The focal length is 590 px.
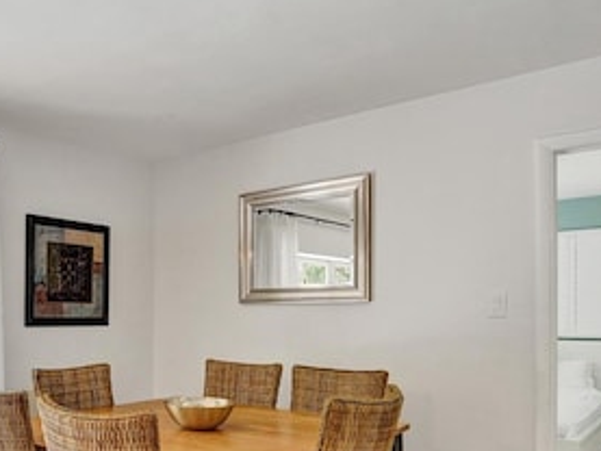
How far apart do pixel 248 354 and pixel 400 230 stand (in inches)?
50.4

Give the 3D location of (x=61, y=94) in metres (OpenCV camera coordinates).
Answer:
(-1.31, -0.72, 3.14)

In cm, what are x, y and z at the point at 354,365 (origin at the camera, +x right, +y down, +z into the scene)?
(30, 86, 369)

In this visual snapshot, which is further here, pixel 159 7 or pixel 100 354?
pixel 100 354

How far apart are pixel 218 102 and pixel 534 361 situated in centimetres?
213

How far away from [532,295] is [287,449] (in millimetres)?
1690

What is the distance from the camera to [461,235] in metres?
3.52

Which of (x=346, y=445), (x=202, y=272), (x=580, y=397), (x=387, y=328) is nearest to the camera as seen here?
(x=346, y=445)

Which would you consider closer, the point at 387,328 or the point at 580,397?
the point at 387,328

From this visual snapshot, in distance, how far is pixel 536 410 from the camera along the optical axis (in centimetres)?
321

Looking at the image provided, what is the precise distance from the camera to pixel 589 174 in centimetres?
578

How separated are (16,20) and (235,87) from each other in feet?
4.07

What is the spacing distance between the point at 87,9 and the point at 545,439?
2.93 m

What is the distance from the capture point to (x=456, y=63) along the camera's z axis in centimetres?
327

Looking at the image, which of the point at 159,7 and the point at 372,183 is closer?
the point at 159,7

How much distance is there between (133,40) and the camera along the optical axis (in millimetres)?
2633

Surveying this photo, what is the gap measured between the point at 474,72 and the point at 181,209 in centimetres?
213

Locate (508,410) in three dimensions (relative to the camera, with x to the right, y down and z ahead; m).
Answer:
(1.01, 0.96, 3.27)

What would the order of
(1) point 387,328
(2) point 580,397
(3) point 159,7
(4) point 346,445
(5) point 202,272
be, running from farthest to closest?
(2) point 580,397, (5) point 202,272, (1) point 387,328, (3) point 159,7, (4) point 346,445

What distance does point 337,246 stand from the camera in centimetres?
383

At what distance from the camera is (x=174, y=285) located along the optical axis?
4.45 meters

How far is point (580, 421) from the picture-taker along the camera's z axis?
15.6ft

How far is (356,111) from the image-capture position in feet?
12.6
